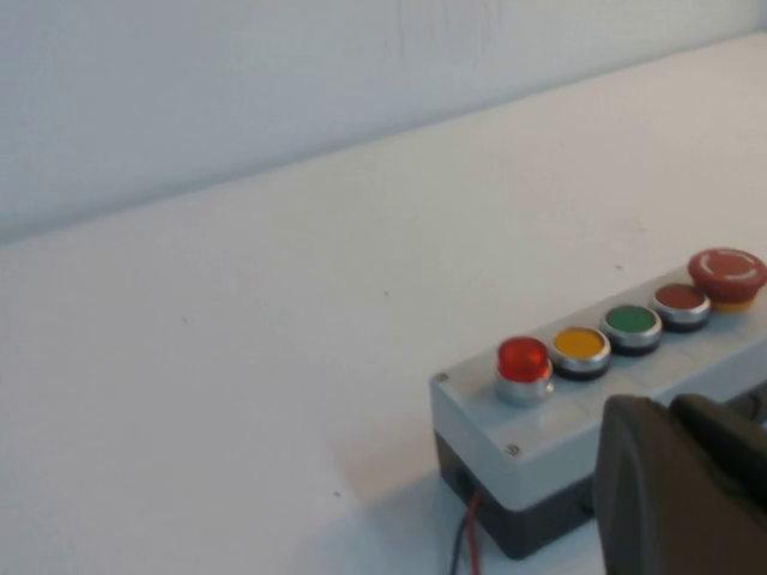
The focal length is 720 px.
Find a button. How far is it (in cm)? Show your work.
Position in the image: (579, 347)
Edges: (551, 350), (609, 357)
Size in pixels = √((609 − 551)² + (357 − 350)²) = 58 px
True size ≈ 2.7 cm
Depth = focal length × true size ÷ size in pixels = 720 × 2.7 ÷ 58 = 33.5 cm
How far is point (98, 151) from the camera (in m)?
0.68
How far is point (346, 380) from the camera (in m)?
0.49
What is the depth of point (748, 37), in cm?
96.3
